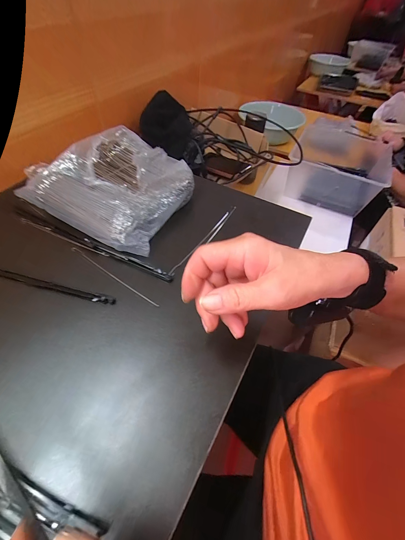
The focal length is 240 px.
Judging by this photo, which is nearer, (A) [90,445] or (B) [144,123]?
(A) [90,445]

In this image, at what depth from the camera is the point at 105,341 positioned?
0.271 m

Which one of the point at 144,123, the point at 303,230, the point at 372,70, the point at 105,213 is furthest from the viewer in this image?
the point at 372,70

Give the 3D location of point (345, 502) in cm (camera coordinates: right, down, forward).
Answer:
(12.1, 19.8, 20.6)

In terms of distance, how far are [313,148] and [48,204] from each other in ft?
3.533

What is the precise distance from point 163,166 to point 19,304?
29.0 centimetres

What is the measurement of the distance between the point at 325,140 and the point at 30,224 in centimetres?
113.0

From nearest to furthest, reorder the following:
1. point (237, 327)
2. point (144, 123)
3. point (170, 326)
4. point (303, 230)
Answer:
point (237, 327) < point (170, 326) < point (303, 230) < point (144, 123)

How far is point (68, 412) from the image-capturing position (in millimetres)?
229

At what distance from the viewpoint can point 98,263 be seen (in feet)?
1.122

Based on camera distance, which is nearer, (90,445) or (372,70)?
(90,445)

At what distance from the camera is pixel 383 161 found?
94.7 centimetres

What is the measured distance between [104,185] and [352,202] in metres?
0.753

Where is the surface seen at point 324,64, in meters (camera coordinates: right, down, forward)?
(1.019, -1.717, 2.024)

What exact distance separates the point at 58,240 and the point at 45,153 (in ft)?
1.511

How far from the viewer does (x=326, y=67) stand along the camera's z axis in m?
1.901

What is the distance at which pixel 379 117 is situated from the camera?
4.255 feet

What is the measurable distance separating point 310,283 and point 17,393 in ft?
0.927

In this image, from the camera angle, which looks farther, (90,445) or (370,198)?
(370,198)

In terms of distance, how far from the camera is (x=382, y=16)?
1776mm

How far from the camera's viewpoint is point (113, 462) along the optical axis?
0.710 feet

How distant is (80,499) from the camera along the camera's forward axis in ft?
0.641

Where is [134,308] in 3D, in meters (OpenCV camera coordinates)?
(-0.084, 0.048, 0.300)
